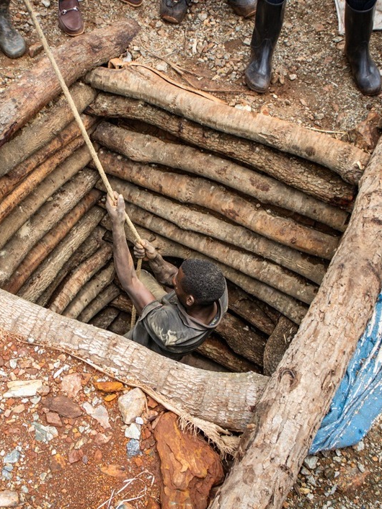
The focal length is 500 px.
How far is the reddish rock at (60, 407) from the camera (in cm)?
252.9
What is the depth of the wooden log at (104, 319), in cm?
554.7
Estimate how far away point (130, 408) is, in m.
2.54
